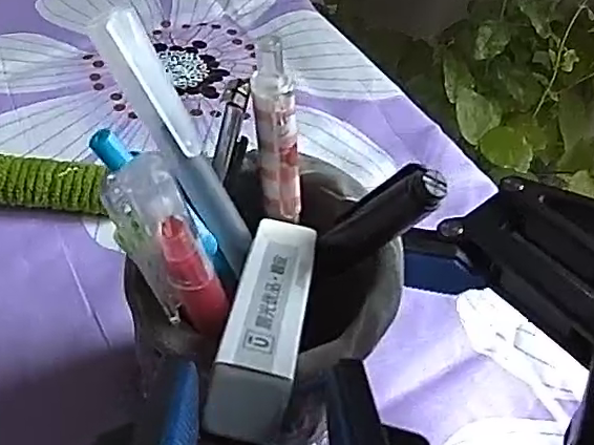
<question>Which edge of the photo, left or right, is the leafy plant farther from?</question>
<answer>left</answer>
<question>Numbering them 1 and 2 from the left in this photo, which gets number 1, the leafy plant or the white eraser?</question>
<answer>the white eraser</answer>
<question>If fog creeps into the image from the bottom edge, which of the white eraser or the leafy plant is swallowed first?</question>
<answer>the white eraser</answer>
<question>With image rows numbered from the top starting at zero, is the row number of the leafy plant smaller than that of the white eraser?</question>
<answer>yes</answer>
